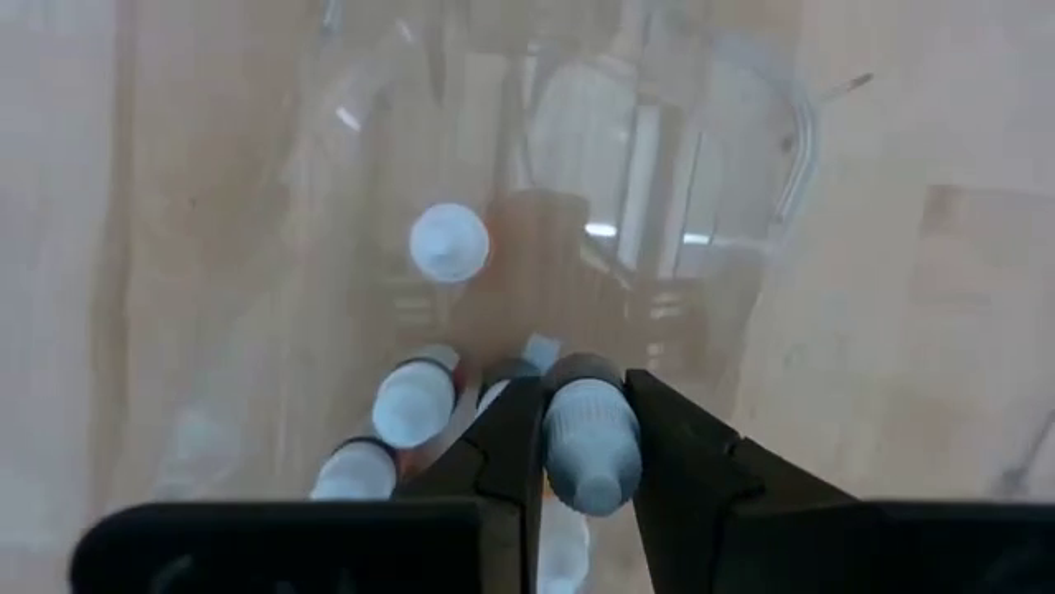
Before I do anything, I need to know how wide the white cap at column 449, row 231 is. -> Approx. 0.02 metres
